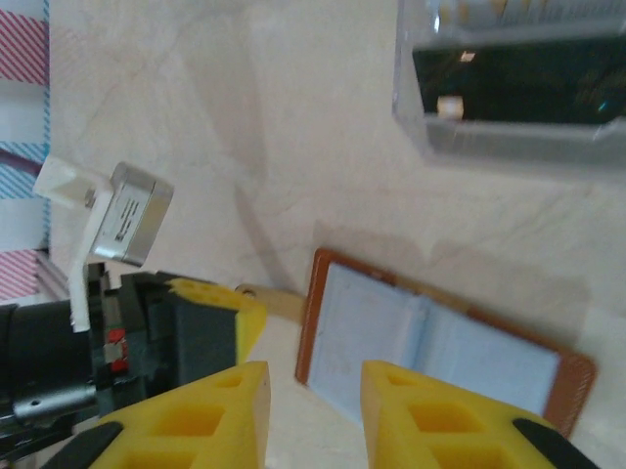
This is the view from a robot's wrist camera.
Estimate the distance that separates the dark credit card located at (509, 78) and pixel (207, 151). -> 9.5 inches
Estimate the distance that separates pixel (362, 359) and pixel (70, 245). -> 19.0 inches
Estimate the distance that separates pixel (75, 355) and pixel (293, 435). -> 7.2 inches
